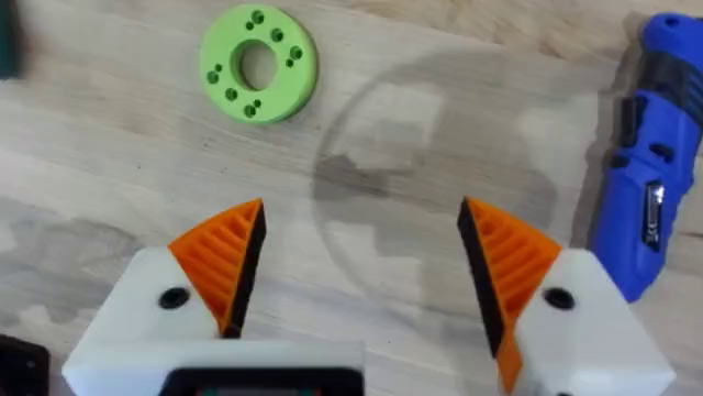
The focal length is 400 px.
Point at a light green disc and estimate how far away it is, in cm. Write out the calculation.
Pixel: (255, 22)
Opposite edges: (200, 63), (316, 63)
Apparent size = 316 − 200 = 116 px
Real size ≈ 9.1 cm
Depth = focal length × real size ÷ apparent size = 400 × 9.1 ÷ 116 = 31.4 cm
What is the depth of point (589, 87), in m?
0.302
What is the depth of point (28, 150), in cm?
36.7
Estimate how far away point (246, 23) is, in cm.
30.1
